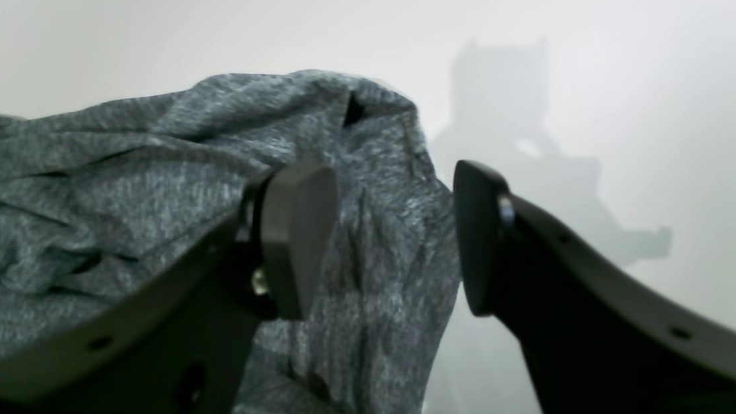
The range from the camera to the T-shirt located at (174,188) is 174 mm.
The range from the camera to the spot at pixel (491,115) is 192 mm.
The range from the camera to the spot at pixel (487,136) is 192 mm.
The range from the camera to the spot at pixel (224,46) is 208 mm.
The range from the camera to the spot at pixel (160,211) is 173 mm.
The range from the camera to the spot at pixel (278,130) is 178 mm.
